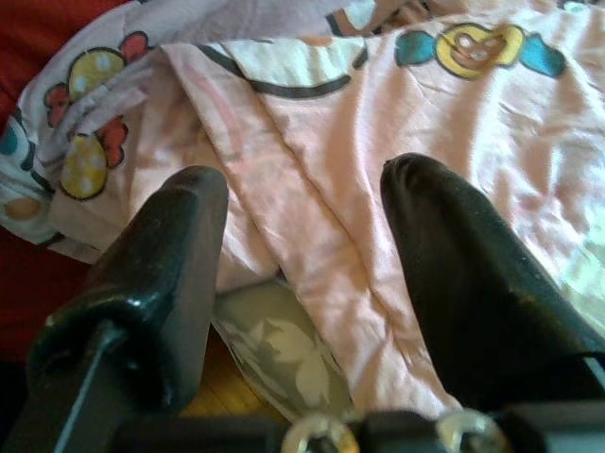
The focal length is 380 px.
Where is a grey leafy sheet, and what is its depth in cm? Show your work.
Pixel: (284, 353)
Edges: (241, 288), (315, 411)
Apparent span = √((315 − 241)² + (411 − 288)²) = 144 px
Actual span ≈ 11.4 cm
Distance from the camera = focal length × actual span ÷ apparent span = 380 × 11.4 ÷ 144 = 30.1 cm
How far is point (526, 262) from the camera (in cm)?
6.0
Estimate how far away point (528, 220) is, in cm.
27.1
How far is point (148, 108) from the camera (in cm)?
31.6
